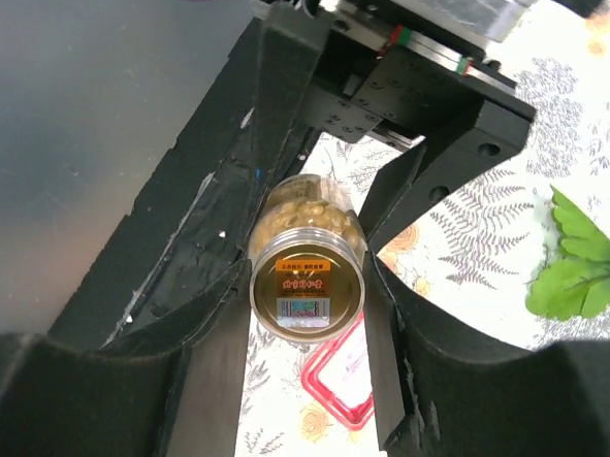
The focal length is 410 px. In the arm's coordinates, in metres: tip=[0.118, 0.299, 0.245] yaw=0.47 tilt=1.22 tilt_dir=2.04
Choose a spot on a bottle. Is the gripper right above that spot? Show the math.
Bottle: pixel (307, 242)
Spot straight below the gripper: (309, 265)
Gap right in the image ≈ 0.000 m
Gap up in the image ≈ 0.004 m
Image right, in the arm's axes = (cos(yaw), sin(yaw)) = (cos(0.47), sin(0.47)) = (0.892, 0.453)
Image up, in the arm's axes = (-sin(yaw), cos(yaw)) = (-0.453, 0.892)
Move = gap right × image right + gap up × image up = 0.000 × (0.892, 0.453) + 0.004 × (-0.453, 0.892) = (-0.002, 0.004) m
Target = tip + move = (0.118, 0.299) + (-0.002, 0.004) = (0.116, 0.303) m
Length of the move = √((-0.002)² + 0.004²) = 0.004 m
Lined up (within 0.02 m)? 0.004 < 0.02, so yes
